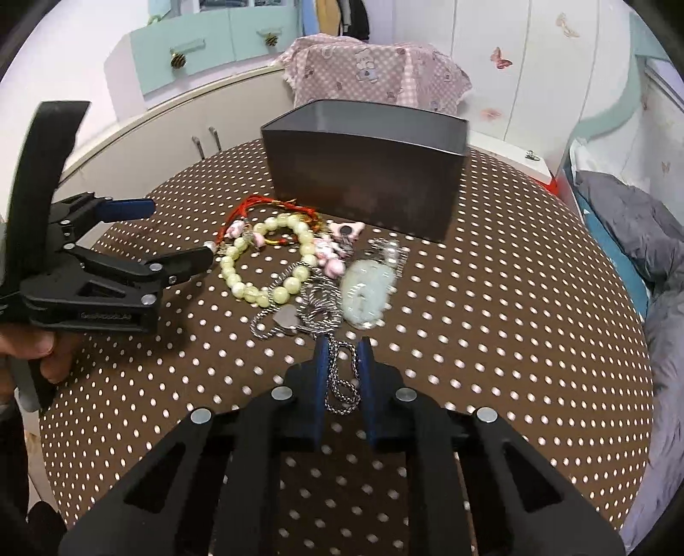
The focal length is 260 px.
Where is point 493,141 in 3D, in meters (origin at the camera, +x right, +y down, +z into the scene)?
(0.838, -0.755, 1.127)

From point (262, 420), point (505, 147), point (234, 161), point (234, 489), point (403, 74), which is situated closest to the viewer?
point (234, 489)

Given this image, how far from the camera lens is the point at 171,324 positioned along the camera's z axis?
0.140 meters

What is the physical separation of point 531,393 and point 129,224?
0.371 meters

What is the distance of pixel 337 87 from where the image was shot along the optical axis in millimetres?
789

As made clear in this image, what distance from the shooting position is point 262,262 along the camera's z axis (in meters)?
0.170

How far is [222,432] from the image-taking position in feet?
0.205

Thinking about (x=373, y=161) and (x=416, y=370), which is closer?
(x=416, y=370)

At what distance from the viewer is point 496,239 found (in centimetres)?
17.8

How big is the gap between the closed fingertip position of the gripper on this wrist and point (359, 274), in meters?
0.046

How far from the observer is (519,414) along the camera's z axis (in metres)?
0.099

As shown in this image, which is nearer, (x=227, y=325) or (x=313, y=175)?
(x=227, y=325)

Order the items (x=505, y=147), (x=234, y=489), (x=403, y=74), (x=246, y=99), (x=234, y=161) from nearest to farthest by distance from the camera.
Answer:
(x=234, y=489)
(x=234, y=161)
(x=403, y=74)
(x=246, y=99)
(x=505, y=147)

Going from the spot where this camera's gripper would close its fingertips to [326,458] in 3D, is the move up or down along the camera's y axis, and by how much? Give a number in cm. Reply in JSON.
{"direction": "down", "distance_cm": 4.1}

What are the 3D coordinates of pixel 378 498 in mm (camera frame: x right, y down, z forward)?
(16, 93, 82)

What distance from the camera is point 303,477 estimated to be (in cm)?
9.0

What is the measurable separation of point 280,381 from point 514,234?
204 mm

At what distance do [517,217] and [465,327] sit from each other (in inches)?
5.33

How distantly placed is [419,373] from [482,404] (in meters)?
0.037

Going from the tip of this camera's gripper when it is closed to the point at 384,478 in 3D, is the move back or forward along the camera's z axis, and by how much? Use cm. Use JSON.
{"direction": "back", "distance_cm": 4.1}

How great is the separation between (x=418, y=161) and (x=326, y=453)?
15.9 cm

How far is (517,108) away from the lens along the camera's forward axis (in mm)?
968

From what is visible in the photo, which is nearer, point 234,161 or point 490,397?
point 490,397

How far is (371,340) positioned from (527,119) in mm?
1600

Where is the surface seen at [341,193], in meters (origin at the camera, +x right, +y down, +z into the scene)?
(0.001, -0.060, 0.179)

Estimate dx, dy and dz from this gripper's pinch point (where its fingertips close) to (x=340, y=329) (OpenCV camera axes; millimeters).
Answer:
(-1, -10, 9)

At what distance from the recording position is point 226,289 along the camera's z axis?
0.512 feet
